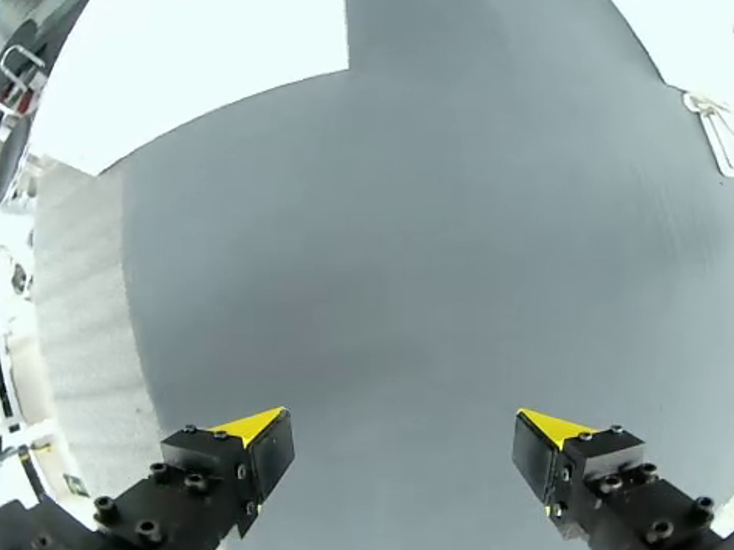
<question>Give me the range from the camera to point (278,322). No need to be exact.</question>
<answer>Estimated at 31 cm.</answer>
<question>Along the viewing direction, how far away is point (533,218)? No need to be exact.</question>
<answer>I'd say 31 cm.</answer>
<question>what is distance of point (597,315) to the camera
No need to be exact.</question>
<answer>It's about 30 cm away.</answer>
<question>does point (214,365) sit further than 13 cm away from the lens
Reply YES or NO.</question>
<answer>YES.</answer>
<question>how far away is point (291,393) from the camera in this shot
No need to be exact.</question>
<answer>30 cm from the camera.</answer>
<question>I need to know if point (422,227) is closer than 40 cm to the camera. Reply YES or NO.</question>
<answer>YES.</answer>
